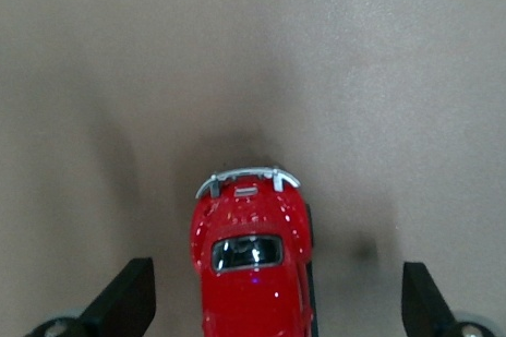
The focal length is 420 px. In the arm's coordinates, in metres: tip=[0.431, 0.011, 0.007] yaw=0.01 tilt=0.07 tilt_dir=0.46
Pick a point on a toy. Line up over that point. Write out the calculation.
Toy: pixel (250, 236)
Going straight down, the gripper lands at: (282, 272)
Offset right in the image ~ -0.011 m
Offset up in the image ~ 0.021 m
Image right, in the arm's axes = (cos(yaw), sin(yaw)) = (cos(0.01), sin(0.01)) = (1.000, 0.010)
Image up, in the arm's axes = (-sin(yaw), cos(yaw)) = (-0.010, 1.000)
Move = offset right * image right + offset up * image up = -0.011 * (1.000, 0.010) + 0.021 * (-0.010, 1.000) = (-0.011, 0.021) m
Goal = tip + move = (0.431, 0.011) + (-0.011, 0.021) = (0.420, 0.032) m
Distance to move = sqrt((-0.011)**2 + 0.021**2) = 0.024 m
Lined up to begin with (within 0.02 m)? 0.024 >= 0.02, so no
